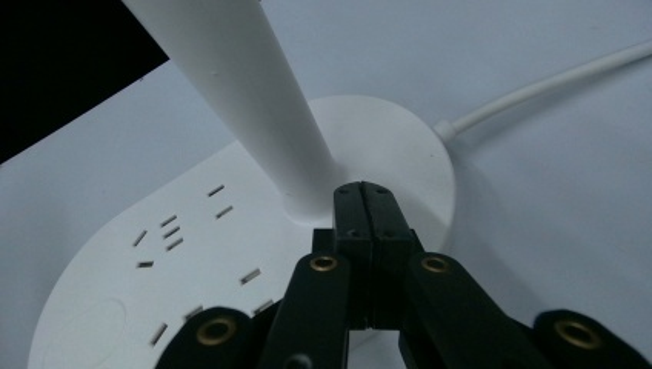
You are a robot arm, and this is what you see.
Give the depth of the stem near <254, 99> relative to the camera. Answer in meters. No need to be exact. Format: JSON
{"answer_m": 0.08}
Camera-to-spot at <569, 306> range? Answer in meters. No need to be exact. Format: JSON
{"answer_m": 0.12}
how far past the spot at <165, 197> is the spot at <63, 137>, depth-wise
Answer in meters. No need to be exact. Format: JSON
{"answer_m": 0.11}
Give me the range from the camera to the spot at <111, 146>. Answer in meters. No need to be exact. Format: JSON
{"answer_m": 0.24}
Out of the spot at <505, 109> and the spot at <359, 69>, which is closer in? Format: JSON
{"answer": "spot at <505, 109>"}
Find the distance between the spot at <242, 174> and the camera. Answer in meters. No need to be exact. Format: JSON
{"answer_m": 0.15}
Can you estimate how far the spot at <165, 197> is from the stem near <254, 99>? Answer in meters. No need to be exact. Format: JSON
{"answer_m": 0.10}
